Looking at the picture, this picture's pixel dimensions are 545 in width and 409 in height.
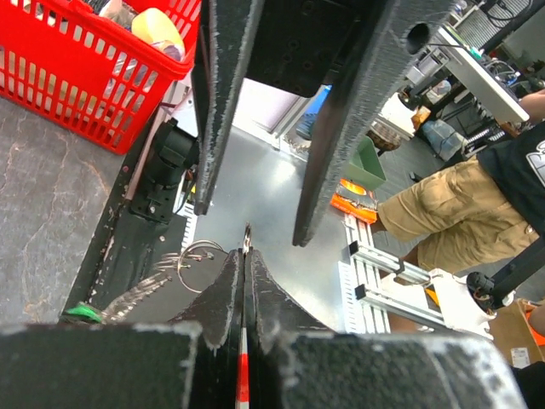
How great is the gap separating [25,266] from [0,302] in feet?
0.18

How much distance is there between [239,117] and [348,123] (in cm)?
81.5

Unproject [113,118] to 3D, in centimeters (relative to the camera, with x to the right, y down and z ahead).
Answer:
(-25.4, -13.8, 57.1)

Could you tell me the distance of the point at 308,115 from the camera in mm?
1039

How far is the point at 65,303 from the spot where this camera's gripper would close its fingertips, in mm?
422

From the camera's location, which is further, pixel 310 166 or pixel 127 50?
pixel 127 50

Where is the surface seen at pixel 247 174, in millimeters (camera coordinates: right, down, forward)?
(-57, -67, 816)

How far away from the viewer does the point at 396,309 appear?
83.0cm

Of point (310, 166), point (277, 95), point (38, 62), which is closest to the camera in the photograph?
point (310, 166)

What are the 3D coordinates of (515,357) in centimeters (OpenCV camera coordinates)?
(112.7, 71.3, 176.8)

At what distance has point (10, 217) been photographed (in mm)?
480

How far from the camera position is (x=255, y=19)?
4.72 inches

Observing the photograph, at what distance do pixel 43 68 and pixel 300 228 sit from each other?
0.55 m

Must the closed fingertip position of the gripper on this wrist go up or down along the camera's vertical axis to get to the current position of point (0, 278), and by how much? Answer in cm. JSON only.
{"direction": "down", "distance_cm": 7.3}

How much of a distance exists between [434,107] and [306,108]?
355.3 centimetres

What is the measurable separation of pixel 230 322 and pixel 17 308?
476 mm

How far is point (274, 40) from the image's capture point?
0.16 m

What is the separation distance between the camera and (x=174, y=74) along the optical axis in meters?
0.49

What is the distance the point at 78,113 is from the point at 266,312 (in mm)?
614

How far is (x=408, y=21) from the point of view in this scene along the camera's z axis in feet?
0.39

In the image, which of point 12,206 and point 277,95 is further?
point 277,95

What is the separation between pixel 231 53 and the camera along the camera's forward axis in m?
0.12

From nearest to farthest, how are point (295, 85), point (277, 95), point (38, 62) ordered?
point (295, 85), point (38, 62), point (277, 95)

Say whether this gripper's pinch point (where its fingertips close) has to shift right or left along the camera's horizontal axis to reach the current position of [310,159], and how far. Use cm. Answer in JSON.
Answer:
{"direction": "right", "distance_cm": 2.7}

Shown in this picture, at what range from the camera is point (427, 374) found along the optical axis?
0.103ft

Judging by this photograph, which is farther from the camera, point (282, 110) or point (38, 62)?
point (282, 110)

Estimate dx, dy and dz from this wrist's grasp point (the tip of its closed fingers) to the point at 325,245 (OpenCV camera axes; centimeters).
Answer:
(12.8, 7.4, 68.3)
